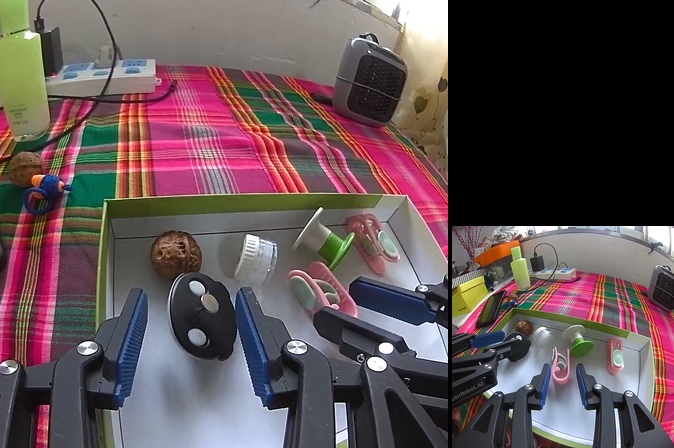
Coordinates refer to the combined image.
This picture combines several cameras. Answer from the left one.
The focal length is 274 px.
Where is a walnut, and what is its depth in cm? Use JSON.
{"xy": [176, 256], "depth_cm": 14.0}
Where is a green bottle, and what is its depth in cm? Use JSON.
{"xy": [20, 70], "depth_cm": 18.4}
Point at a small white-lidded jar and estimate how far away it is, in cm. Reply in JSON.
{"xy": [255, 258], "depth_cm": 14.2}
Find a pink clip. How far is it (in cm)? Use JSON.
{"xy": [320, 293], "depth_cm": 13.9}
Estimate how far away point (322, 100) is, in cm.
37.4
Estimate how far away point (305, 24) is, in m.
0.42
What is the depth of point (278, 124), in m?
0.30
